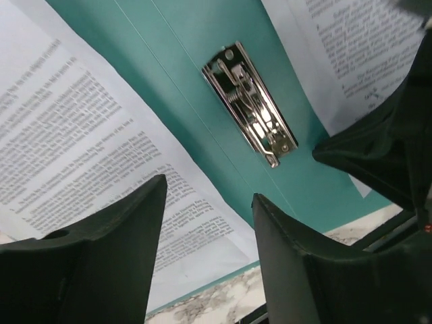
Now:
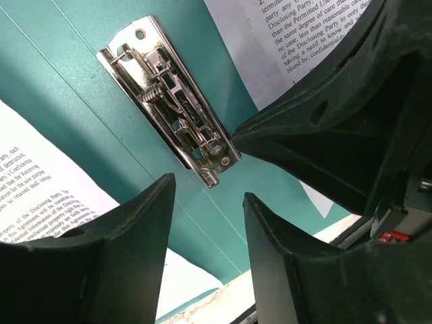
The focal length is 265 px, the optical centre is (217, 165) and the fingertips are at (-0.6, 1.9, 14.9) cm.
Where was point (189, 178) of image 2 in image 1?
[255, 159]
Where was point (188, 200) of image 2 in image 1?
[251, 176]
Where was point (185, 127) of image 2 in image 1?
[256, 120]
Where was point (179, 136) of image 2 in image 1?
[251, 126]
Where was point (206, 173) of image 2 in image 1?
[270, 156]
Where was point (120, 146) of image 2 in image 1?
[207, 132]
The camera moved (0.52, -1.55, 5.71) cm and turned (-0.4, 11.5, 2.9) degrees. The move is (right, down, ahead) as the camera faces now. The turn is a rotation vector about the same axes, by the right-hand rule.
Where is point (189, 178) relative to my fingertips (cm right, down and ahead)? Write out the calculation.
Match in image 1: (255, 159)
Lens distortion: small
Without the rotation = (255, 159) rotated by (0.4, -11.5, -2.9) degrees = (201, 157)
Parallax in y = 157 - 178 = -21 px
Pixels from centre = 157 - 165 = -8 px
Depth = (focal length * move down - pixels from centre * move ahead) / parallax = (265 * (-1.55) - (-8) * 5.71) / (-21) = (-410.75 - (-45.68)) / (-21) = -365.07 / (-21) = 17.4 cm
Right of the camera = (x - centre x) * depth / focal length = (189 - 217) * 17.4 / 265 = -1.8 cm
Down from the camera = (y - centre y) * depth / focal length = (178 - 165) * 17.4 / 265 = 0.9 cm
From the fingertips = (right, down, depth) - fingertips = (-1.8, 0.9, 17.4) - (-0.6, 1.9, 14.9) = (-1.2, -1.0, 2.5) cm
Would closing now pinch that exact spot? no
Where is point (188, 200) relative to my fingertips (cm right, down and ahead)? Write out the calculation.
Match in image 1: (251, 176)
Lens distortion: small
Without the rotation = (251, 176) rotated by (0.4, -11.5, -2.9) degrees = (198, 174)
Parallax in y = 174 - 200 = -26 px
Pixels from centre = 174 - 165 = 9 px
Depth = (focal length * move down - pixels from centre * move ahead) / parallax = (265 * (-1.55) - 9 * 5.71) / (-26) = (-410.75 - 51.39) / (-26) = -462.14 / (-26) = 17.8 cm
Right of the camera = (x - centre x) * depth / focal length = (188 - 217) * 17.8 / 265 = -1.9 cm
Down from the camera = (y - centre y) * depth / focal length = (200 - 165) * 17.8 / 265 = 2.4 cm
From the fingertips = (right, down, depth) - fingertips = (-1.9, 2.4, 17.8) - (-0.6, 1.9, 14.9) = (-1.3, 0.5, 2.9) cm
Would closing now pinch that exact spot? no
